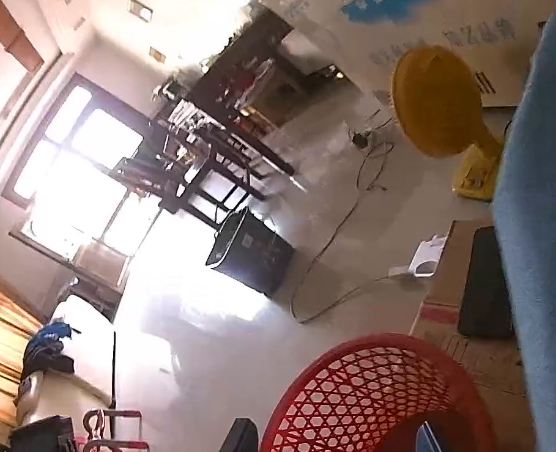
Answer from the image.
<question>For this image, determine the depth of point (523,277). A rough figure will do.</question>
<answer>0.2 m</answer>
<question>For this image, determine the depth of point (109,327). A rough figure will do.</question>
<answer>4.0 m</answer>
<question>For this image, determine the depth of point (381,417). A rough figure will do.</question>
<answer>0.3 m</answer>
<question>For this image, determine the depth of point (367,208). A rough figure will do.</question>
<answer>1.4 m</answer>
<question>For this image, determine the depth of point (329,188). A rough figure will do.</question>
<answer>1.8 m</answer>
